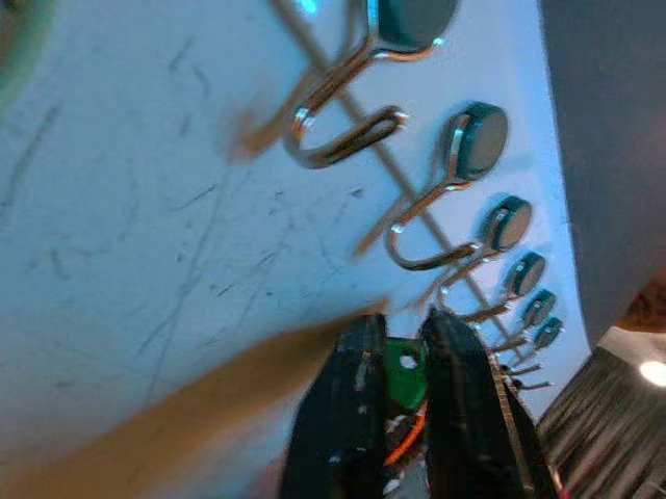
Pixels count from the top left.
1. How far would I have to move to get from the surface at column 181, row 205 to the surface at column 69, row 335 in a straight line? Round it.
3 centimeters
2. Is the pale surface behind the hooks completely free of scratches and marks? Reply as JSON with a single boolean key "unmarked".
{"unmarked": false}
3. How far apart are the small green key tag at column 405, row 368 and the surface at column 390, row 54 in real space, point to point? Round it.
7 centimeters
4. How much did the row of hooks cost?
I can't tell that from a photo.
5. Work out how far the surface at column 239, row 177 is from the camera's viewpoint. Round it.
7 centimeters
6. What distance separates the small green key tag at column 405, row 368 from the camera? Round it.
10 centimeters
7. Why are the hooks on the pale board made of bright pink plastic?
They aren't pink; they look like shiny metal.
